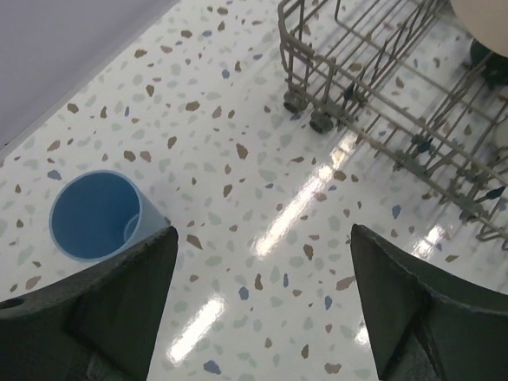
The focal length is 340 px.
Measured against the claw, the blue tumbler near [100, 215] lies left.
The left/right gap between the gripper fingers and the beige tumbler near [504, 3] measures 16 centimeters right.
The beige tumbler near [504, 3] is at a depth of 23 centimeters.
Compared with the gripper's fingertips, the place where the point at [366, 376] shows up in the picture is lower.
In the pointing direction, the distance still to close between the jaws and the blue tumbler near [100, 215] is 14 centimeters.
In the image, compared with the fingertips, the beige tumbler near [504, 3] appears higher.
